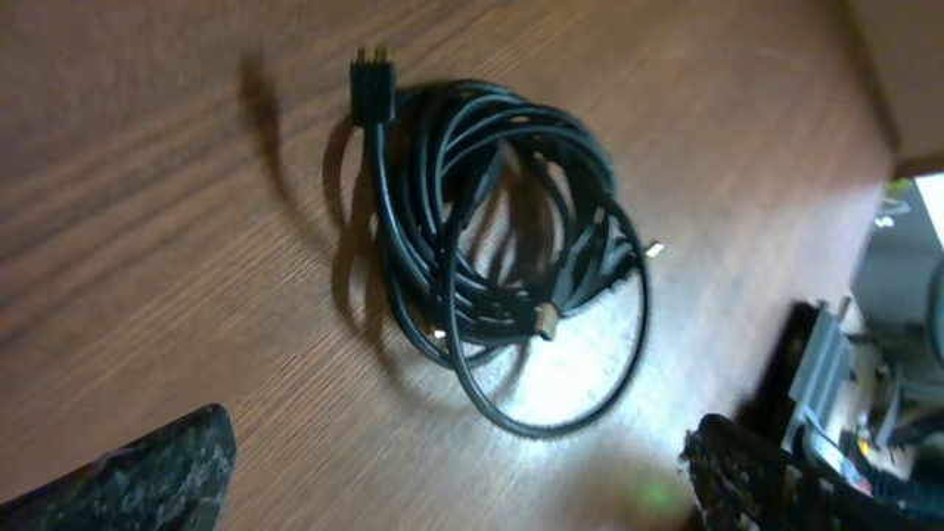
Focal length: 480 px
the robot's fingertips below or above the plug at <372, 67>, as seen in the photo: below
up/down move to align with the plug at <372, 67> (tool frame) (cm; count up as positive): +6.1
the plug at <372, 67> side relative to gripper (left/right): left
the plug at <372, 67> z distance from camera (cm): 16.4
